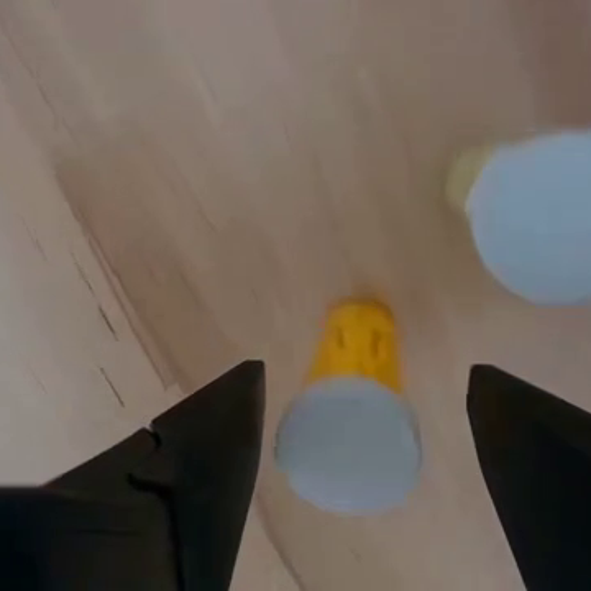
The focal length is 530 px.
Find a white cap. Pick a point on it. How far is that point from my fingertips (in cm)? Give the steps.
Where the fingertips would meet: at (377, 393), depth ≈ 11.0 cm
White cap: at (350, 442), depth ≈ 9.2 cm
Ahead = object depth - fingertip depth = 9.2 - 11.0 = -1.8 cm
Right of the fingertips ≈ -0.6 cm
Down from the fingertips ≈ 0.5 cm
Straight-line distance = √(ahead² + right² + down²) = √((-1.8)² + (-0.6)² + 0.5²) = 2.0 cm
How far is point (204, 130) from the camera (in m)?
0.14
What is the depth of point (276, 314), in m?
0.15
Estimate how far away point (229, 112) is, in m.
0.14
